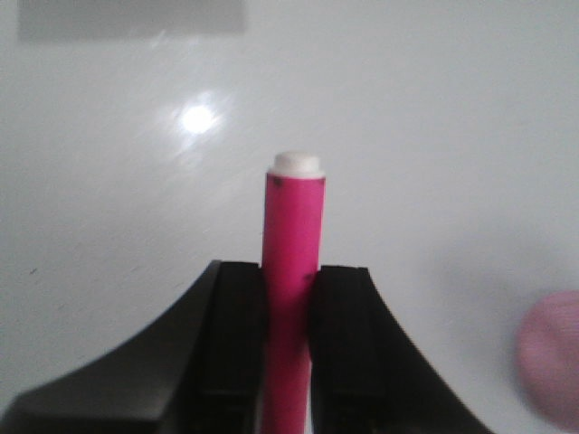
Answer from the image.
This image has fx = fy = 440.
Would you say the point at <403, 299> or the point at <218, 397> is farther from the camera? The point at <403, 299>.
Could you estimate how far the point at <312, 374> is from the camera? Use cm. 9.3 cm.
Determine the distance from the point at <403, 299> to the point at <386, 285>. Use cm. 1.2 cm.
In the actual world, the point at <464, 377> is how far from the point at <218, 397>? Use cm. 21.8 cm.
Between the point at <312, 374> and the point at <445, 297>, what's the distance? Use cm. 19.2 cm.
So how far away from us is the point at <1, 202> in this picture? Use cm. 25.4 cm.
